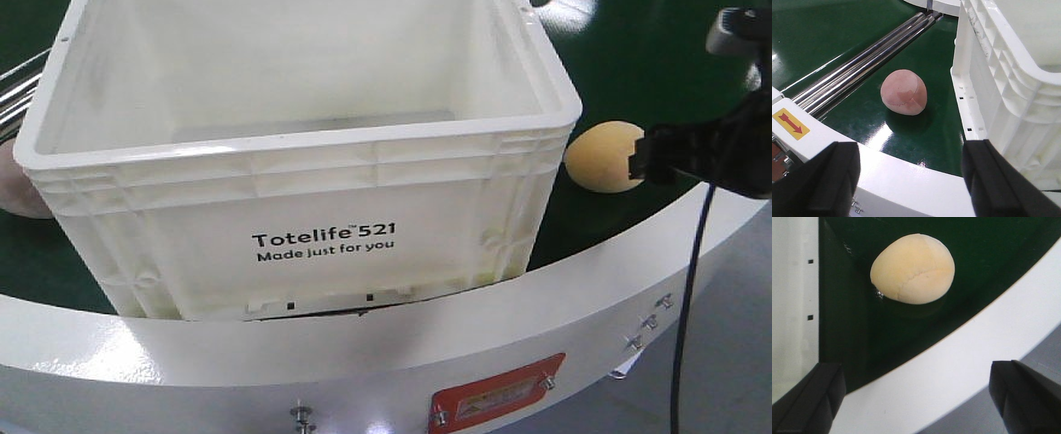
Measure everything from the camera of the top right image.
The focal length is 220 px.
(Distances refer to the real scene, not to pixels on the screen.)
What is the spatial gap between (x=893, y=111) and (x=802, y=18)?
0.491 metres

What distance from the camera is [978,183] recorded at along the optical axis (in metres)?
0.084

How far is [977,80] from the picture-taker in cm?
37.4

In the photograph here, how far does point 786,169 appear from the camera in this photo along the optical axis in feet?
1.289

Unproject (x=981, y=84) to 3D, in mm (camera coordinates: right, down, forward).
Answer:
(111, -22, 348)

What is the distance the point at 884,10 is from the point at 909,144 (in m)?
0.502

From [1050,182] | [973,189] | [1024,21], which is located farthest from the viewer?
[1024,21]

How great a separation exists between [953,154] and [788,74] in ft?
1.400

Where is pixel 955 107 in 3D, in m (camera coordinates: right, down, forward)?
(0.088, 0.018, 0.438)

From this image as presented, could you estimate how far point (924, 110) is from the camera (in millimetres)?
438

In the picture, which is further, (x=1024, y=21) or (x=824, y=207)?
(x=1024, y=21)

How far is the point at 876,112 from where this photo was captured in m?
0.446

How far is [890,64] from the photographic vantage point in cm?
55.2

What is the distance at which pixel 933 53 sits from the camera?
1.868 feet

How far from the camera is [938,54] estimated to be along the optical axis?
0.566 meters

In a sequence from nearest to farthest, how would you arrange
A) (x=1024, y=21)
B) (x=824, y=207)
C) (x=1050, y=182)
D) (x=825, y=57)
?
(x=824, y=207) → (x=1050, y=182) → (x=1024, y=21) → (x=825, y=57)

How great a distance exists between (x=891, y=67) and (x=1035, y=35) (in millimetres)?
309

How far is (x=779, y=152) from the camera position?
38.4cm

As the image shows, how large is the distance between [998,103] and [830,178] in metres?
0.201

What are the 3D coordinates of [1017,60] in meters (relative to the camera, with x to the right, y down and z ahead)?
(0.092, -0.033, 0.193)

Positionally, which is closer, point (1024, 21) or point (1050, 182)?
point (1050, 182)

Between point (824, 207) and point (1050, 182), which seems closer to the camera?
point (824, 207)

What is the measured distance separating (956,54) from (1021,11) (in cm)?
13.4
